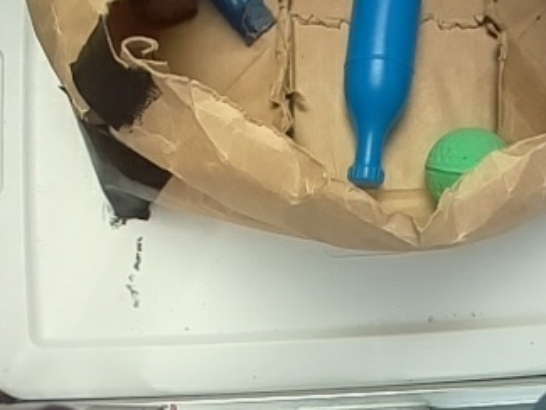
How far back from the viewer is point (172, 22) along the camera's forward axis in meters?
0.301

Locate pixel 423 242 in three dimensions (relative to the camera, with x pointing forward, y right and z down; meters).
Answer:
(0.155, 0.042, 0.010)

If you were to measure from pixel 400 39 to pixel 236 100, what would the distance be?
0.087m

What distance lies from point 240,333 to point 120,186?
93mm

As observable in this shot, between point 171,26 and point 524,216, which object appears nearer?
point 524,216

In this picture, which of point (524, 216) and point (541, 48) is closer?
point (524, 216)

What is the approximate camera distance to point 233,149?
170mm

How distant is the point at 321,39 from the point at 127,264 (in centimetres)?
15.4

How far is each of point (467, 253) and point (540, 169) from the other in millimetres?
122

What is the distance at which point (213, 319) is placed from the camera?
0.928 feet

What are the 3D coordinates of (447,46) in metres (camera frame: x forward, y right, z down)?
(0.290, 0.091, -0.083)

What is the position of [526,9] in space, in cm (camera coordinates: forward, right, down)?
(28.9, 13.3, -10.3)

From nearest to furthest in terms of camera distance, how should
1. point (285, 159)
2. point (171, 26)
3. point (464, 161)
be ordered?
point (285, 159) → point (464, 161) → point (171, 26)

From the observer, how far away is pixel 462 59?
0.288 metres

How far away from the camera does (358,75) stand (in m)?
0.264

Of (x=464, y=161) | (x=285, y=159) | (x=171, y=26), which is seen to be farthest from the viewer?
(x=171, y=26)

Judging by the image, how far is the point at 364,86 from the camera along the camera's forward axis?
26.2cm

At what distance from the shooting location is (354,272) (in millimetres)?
282

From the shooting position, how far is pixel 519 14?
0.947ft

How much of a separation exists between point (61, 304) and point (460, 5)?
0.859ft

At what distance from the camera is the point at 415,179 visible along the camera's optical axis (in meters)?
0.282

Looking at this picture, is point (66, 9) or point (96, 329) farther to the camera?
point (96, 329)

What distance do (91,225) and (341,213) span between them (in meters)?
0.177
